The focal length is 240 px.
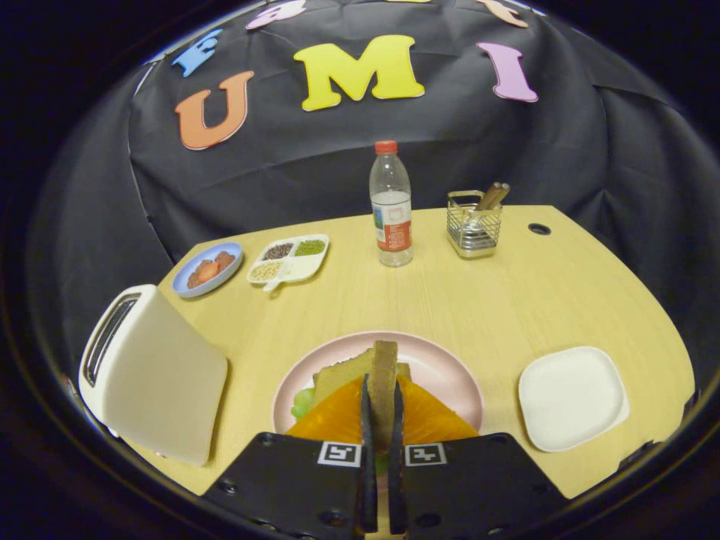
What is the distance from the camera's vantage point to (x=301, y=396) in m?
0.212

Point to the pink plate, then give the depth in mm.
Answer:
[445,367], 228 mm

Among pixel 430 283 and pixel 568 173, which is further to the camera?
pixel 568 173

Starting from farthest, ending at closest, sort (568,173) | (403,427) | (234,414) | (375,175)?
(568,173), (375,175), (234,414), (403,427)

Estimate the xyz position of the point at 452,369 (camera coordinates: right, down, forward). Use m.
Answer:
(0.095, 0.121, 0.221)

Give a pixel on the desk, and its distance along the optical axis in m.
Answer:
(504, 299), 0.307 m

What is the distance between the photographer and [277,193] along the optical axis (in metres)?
0.701

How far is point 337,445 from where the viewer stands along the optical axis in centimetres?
6.2

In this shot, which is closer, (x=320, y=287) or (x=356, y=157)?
(x=320, y=287)

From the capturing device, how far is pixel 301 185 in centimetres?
68.8

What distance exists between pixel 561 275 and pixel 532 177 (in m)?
0.509

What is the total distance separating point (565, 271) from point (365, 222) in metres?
0.472

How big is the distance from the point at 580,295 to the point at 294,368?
437 millimetres

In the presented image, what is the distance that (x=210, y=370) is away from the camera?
0.736 feet

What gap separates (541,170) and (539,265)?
0.512m

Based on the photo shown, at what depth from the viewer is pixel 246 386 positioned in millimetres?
256

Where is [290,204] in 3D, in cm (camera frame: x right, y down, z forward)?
(-22.6, -23.8, 72.5)

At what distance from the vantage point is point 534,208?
1.801 ft

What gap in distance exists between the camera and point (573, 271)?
0.313 metres
